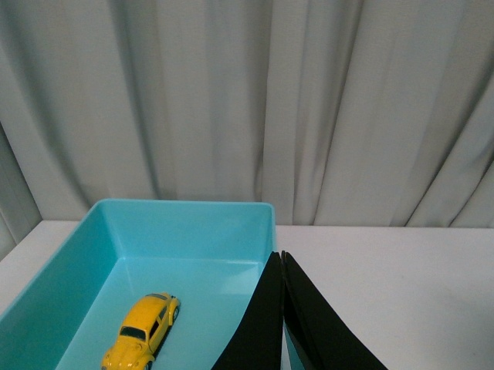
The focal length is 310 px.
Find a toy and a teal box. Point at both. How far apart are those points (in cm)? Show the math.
Toy: pixel (144, 327), depth ≈ 32.1 cm
Teal box: pixel (93, 280), depth ≈ 40.3 cm
Offset in the image plane ≈ 9.7 cm
Depth offset = 40.3 - 32.1 = 8.2 cm
Total distance = √(offset in the image plane² + depth offset²) = √(9.7² + 8.2²) = 12.7 cm
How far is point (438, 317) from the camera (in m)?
0.397
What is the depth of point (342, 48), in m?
0.391
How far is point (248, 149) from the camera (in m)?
0.457
